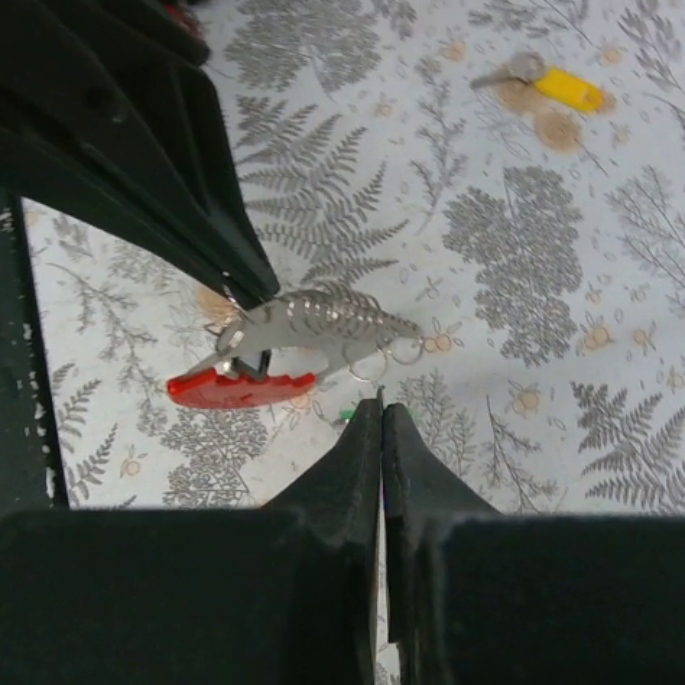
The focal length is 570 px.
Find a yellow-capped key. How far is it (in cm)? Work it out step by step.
Location: (573, 91)
Edge pixels: (541, 77), (600, 103)
Size in pixels = √((600 − 541)² + (103 − 77)²) = 64 px
Physical size ≈ 4.4 cm
Distance from the camera = focal length × physical size / size in pixels = 570 × 4.4 / 64 = 39.2 cm
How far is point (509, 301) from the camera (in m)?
0.34
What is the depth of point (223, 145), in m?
0.20
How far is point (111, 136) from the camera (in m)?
0.15
